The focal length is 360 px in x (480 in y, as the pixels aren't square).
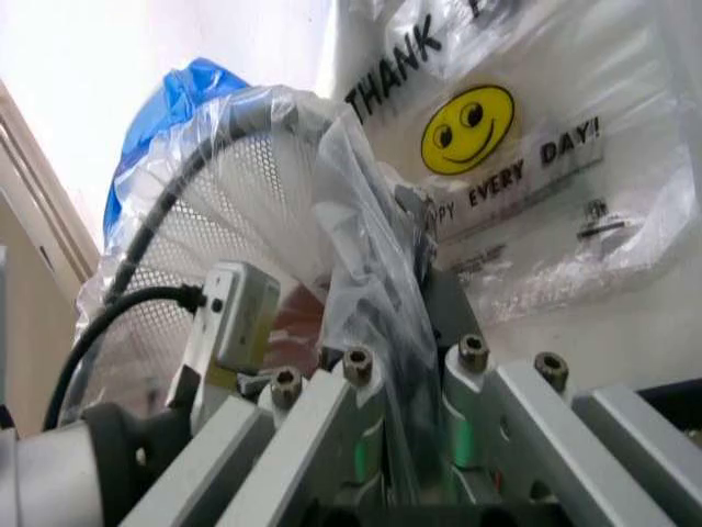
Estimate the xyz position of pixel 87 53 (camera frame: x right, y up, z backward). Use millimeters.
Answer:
(-448, 274, -608)

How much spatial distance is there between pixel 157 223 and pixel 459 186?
31.3 centimetres

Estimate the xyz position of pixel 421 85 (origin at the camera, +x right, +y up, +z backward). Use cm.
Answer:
(8.0, 14.7, -38.5)

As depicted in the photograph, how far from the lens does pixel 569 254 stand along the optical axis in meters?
0.38

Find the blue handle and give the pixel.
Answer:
[177,109]

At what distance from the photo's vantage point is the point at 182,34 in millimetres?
523

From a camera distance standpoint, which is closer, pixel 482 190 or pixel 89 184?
pixel 482 190

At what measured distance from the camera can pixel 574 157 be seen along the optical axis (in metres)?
0.34

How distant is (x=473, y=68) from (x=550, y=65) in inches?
2.67

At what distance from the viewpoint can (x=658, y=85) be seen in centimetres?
29.0

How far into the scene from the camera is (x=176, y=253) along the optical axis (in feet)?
0.71

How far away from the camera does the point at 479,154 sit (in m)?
0.38

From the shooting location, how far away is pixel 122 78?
59.5 centimetres

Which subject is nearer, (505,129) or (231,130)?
(231,130)

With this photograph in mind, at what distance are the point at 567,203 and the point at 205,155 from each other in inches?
13.64

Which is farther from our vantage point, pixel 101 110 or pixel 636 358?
pixel 101 110

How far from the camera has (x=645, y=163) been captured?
311 mm

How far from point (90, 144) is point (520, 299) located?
778 mm
